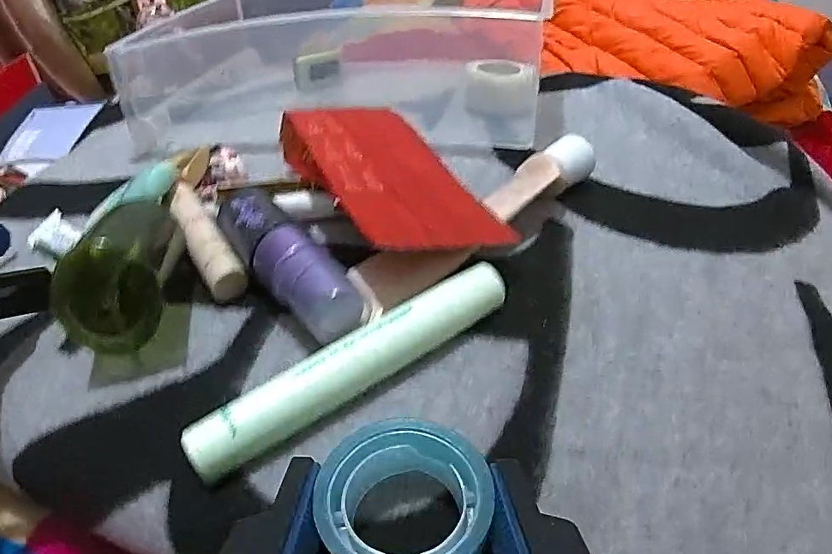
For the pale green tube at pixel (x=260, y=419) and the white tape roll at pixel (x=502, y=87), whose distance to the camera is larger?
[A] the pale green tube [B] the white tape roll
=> [B] the white tape roll
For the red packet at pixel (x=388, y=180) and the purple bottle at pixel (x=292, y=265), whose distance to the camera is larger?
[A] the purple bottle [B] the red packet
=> [B] the red packet
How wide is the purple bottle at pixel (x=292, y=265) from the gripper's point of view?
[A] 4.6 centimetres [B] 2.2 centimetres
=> [B] 2.2 centimetres
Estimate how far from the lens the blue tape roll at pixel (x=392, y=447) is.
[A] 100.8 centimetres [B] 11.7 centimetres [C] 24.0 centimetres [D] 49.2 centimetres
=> [B] 11.7 centimetres
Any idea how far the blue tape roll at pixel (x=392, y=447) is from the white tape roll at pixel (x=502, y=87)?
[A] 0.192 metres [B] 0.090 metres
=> [A] 0.192 metres
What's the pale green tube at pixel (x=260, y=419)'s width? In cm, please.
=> 1.6 centimetres.
